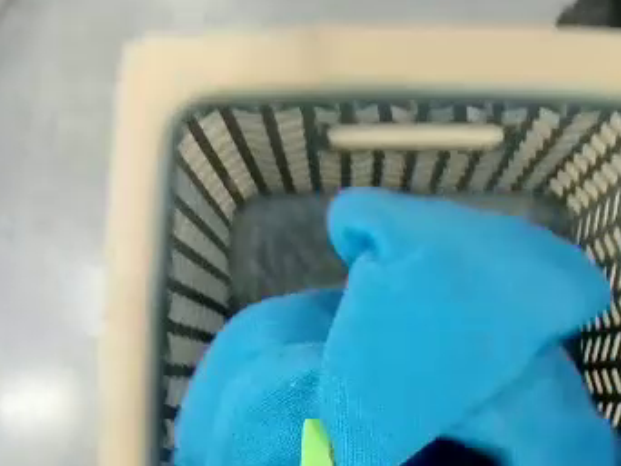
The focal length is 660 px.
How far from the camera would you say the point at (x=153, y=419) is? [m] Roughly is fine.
Around 0.24 metres.
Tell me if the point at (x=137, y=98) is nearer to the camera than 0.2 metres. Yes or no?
No
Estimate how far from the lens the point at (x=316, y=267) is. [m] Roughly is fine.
Somewhere near 0.37 metres.
